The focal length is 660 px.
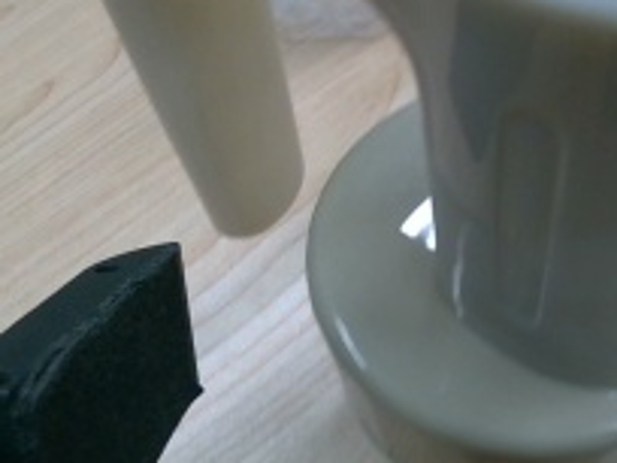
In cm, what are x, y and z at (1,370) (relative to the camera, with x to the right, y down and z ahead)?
(-3.0, 1.4, 7.0)

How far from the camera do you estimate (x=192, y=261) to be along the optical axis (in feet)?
0.730

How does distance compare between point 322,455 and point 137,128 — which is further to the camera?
point 137,128

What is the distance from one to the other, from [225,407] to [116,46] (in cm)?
16.9

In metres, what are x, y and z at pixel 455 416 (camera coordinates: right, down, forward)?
(0.021, 0.026, 0.090)

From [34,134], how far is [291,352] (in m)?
0.142

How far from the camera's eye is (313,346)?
0.645 ft

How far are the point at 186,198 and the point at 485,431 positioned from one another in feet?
0.551

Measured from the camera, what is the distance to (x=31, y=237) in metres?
0.242

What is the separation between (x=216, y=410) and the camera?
0.192 meters

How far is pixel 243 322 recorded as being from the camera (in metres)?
0.206

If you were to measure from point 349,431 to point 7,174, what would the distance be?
163 millimetres

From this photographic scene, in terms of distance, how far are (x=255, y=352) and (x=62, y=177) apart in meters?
0.106

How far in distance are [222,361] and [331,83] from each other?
0.379ft

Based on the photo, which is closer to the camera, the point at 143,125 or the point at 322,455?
the point at 322,455

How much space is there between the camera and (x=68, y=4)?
1.030ft

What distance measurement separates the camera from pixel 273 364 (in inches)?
7.71

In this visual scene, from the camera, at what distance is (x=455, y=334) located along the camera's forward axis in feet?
0.317

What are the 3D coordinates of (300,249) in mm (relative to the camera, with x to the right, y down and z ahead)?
(-1, 6, 216)

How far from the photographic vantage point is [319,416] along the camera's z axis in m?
0.184
